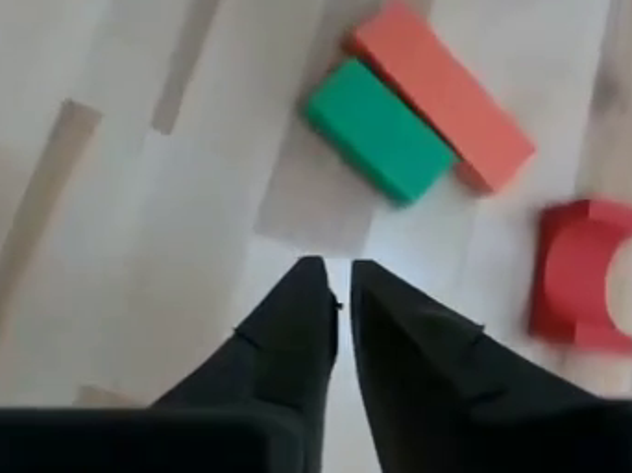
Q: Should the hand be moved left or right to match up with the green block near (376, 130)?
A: Right.
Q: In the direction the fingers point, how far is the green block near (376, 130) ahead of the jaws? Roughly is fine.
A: About 0.14 m.
